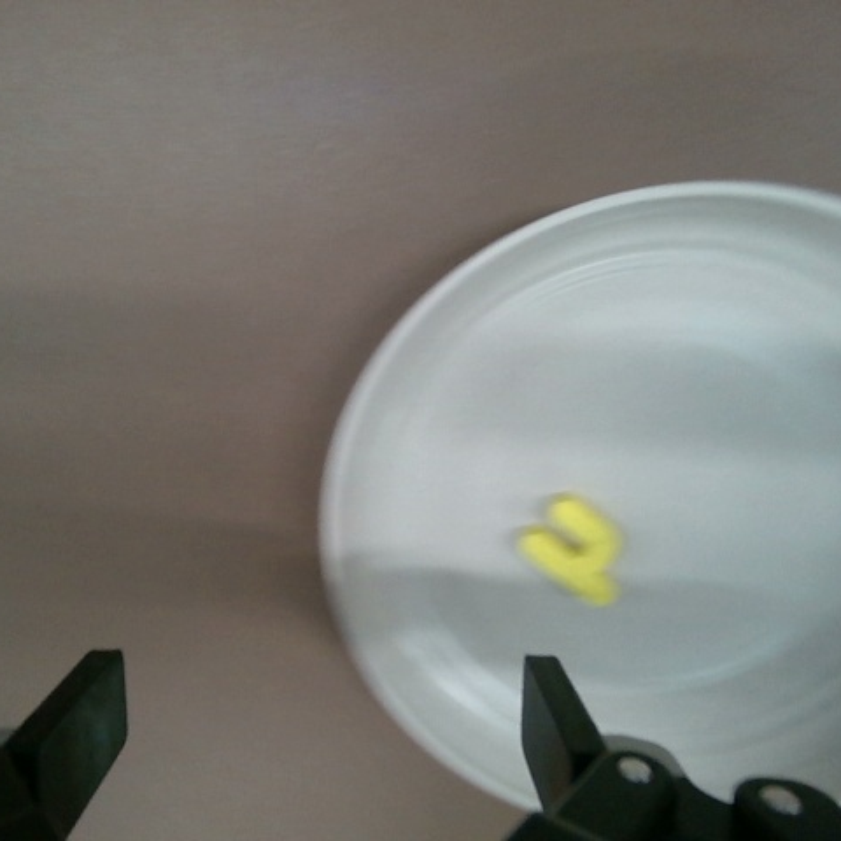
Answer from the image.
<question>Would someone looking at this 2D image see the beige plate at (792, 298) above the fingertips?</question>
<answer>yes</answer>
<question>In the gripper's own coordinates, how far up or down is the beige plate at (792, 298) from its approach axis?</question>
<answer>up 0.091 metres</answer>
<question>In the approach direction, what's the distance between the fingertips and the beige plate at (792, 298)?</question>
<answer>around 0.030 metres</answer>
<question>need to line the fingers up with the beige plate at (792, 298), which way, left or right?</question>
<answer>right</answer>
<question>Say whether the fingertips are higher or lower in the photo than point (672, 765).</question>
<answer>higher</answer>
